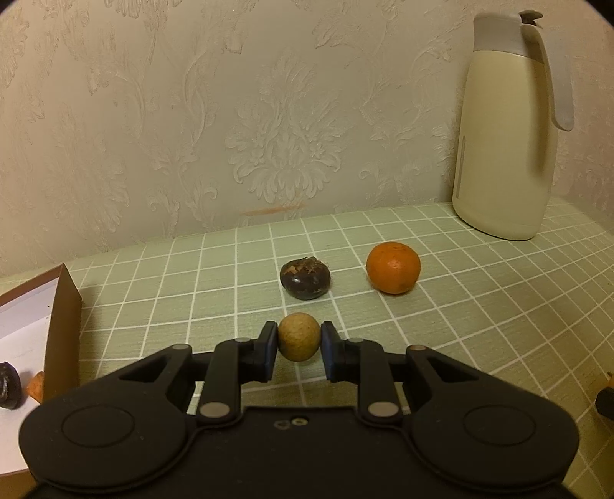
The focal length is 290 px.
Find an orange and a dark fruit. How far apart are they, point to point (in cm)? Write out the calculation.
Orange: pixel (393, 265), depth ≈ 20.4 cm
Dark fruit: pixel (306, 278), depth ≈ 21.6 cm
Offset across the image ≈ 6.5 cm
Depth offset = 21.6 − 20.4 = 1.2 cm
Straight-line distance = √(offset across the image² + depth offset²) = √(6.5² + 1.2²) = 6.6 cm
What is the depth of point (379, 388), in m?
0.070
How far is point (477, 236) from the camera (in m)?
0.288
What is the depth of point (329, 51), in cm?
26.0
